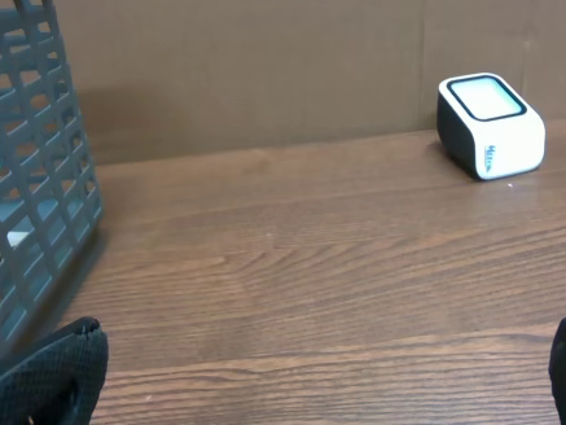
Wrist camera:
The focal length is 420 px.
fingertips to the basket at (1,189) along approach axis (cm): 17.1
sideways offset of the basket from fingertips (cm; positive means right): -20.6
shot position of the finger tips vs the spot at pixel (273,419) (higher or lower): higher
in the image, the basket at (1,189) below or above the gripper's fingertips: above
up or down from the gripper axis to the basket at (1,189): down
